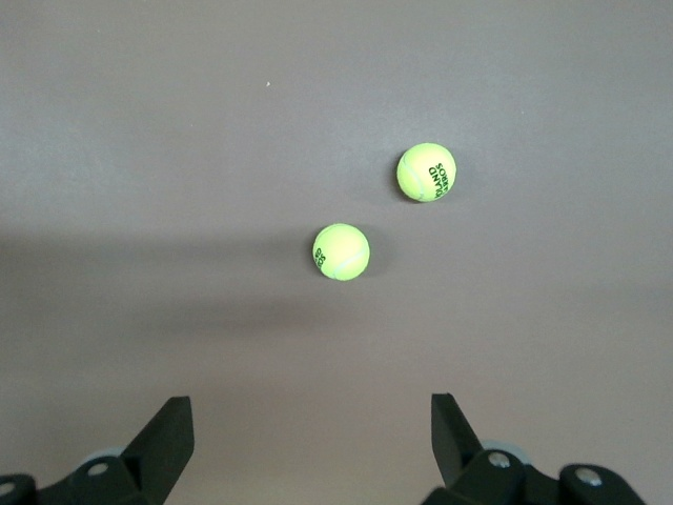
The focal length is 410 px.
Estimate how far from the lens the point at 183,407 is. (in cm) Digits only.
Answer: 15
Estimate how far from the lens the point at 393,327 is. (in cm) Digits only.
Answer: 55
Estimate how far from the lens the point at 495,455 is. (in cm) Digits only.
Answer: 11
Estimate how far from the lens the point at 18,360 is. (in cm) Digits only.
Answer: 55
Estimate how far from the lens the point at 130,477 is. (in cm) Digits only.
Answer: 11
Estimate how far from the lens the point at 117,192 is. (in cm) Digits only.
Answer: 51
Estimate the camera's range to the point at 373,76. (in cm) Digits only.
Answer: 49
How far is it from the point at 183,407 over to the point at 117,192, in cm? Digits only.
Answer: 45
